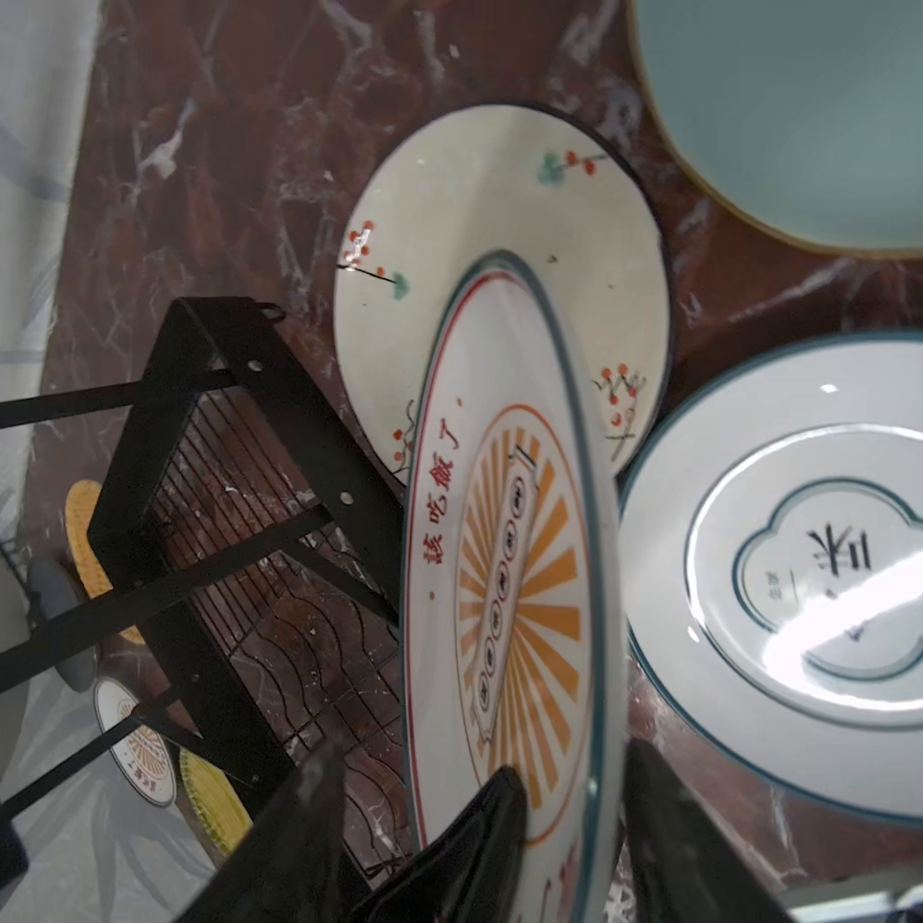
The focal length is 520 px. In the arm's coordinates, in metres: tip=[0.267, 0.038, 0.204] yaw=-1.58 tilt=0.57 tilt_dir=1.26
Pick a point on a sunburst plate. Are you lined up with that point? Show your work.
Sunburst plate: at (518, 575)
Where the gripper would land: (684, 475)
Error right in the image: about -0.018 m
Error up in the image: about 0.008 m (as if seen from straight overhead; perspective puts the point's pixel below the landing spot)
Image right, in the arm's axes = (cos(yaw), sin(yaw)) = (cos(-1.58), sin(-1.58)) = (-0.009, -1.000)
Image up, in the arm's axes = (-sin(yaw), cos(yaw)) = (1.000, -0.009)
Move = error right * image right + error up * image up = -0.018 * (-0.009, -1.000) + 0.008 * (1.000, -0.009) = (0.008, 0.018) m
New position = tip + move = (0.267, 0.038) + (0.008, 0.018) = (0.275, 0.056) m
Distance to move = sqrt(0.008^2 + 0.018^2) = 0.01970 m
Lined up (within 0.02 m)? 0.01970 < 0.02, so yes
